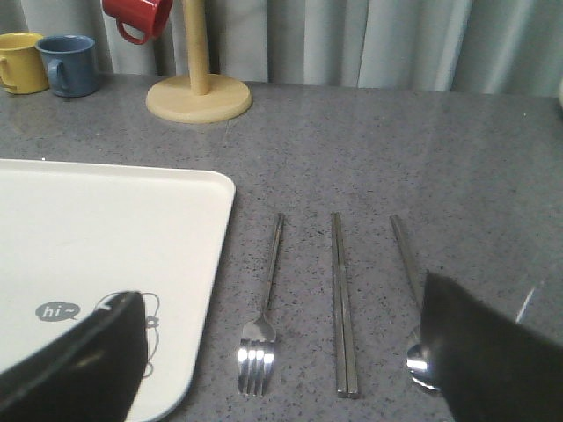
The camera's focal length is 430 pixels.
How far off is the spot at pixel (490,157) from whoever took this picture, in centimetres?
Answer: 52.9 cm
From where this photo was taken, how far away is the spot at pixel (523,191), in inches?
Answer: 18.7 in
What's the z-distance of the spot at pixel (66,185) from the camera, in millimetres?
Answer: 449 mm
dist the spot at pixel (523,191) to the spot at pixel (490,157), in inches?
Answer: 2.7 in
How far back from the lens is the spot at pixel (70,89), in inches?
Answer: 24.2 in
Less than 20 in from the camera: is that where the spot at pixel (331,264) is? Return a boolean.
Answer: True
